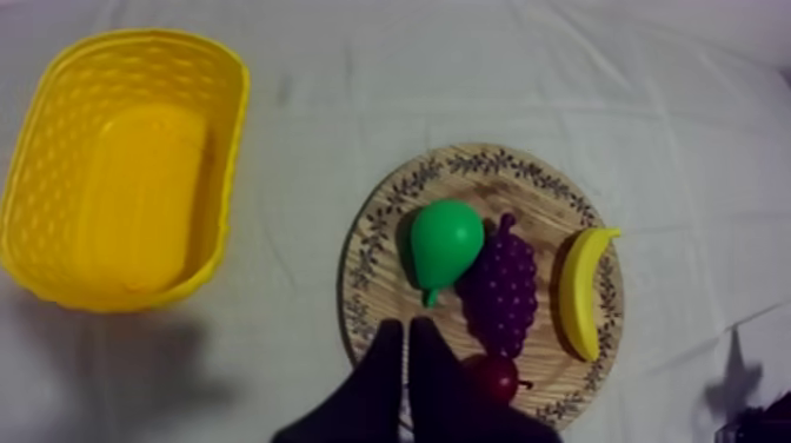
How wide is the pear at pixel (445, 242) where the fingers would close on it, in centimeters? About 7.9cm.
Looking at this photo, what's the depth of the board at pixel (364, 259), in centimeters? About 42.4cm.
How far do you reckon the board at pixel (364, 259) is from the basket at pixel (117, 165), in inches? About 10.5in.
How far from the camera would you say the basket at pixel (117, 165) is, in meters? About 0.388m.
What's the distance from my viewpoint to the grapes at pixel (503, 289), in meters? About 0.410m.
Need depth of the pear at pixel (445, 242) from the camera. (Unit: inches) About 15.6in.
